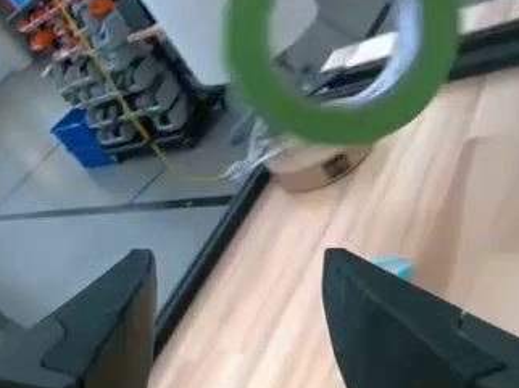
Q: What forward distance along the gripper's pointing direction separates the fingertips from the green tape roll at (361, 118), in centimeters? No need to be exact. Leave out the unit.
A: 16
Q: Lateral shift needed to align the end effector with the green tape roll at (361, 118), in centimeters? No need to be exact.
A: 7 to the right
